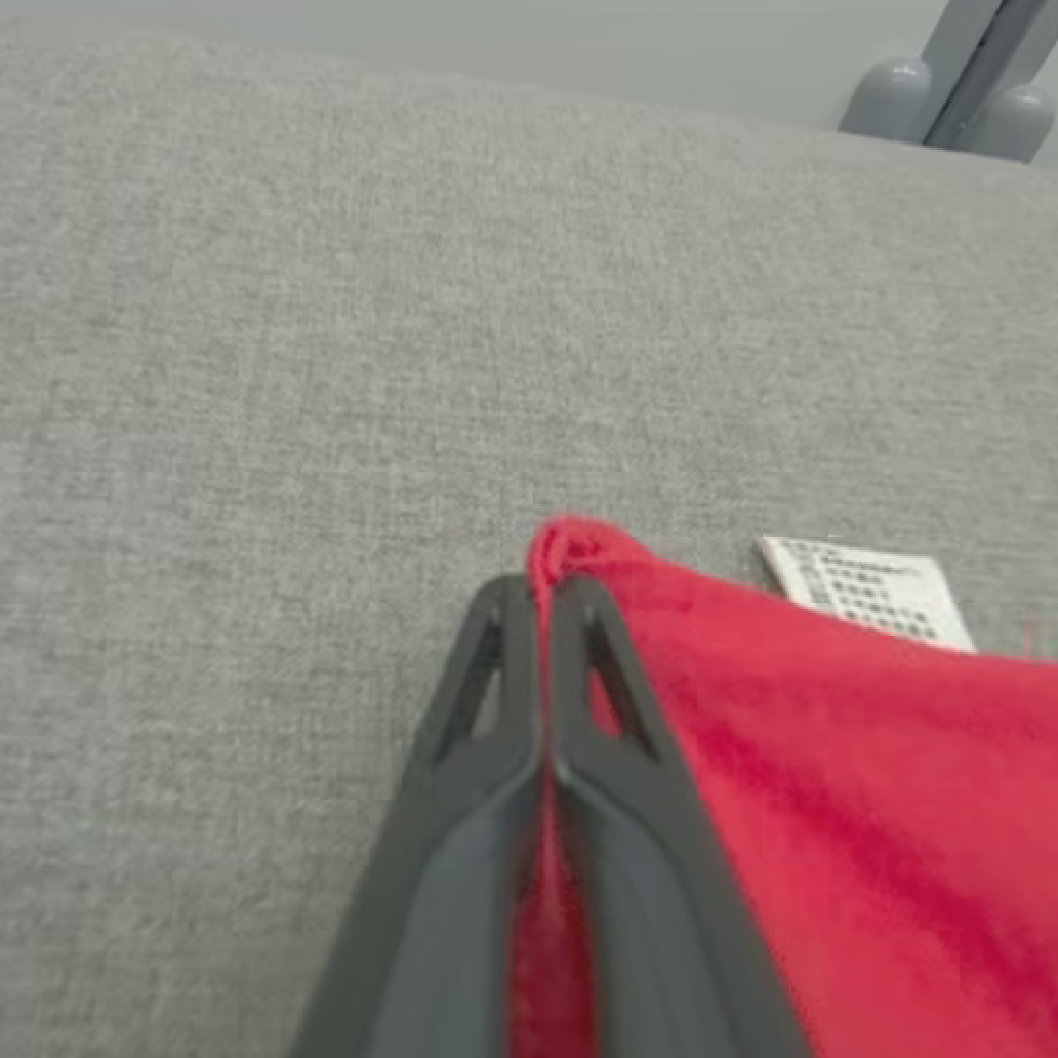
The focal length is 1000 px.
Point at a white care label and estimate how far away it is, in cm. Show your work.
Position in the image: (870, 587)
Opposite edges: (763, 557), (956, 607)
Apparent size = √((956 − 763)² + (607 − 557)²) = 199 px
Actual size ≈ 2.8 cm
Depth = focal length × actual size / apparent size = 1000 × 2.8 / 199 = 14.1 cm
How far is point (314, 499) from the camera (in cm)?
13.2
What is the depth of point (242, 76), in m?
0.198
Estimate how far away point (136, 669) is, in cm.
11.2
